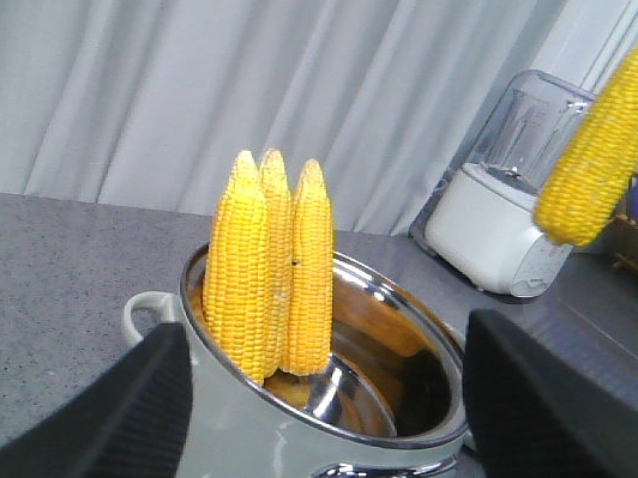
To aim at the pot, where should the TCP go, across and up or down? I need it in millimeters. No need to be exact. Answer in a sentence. To face the pot head-on, the hand should translate 19 mm right and 180 mm down.
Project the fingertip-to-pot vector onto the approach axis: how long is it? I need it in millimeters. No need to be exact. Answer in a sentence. The forward offset of the pot from the gripper's fingertips along the tool axis is 168 mm.
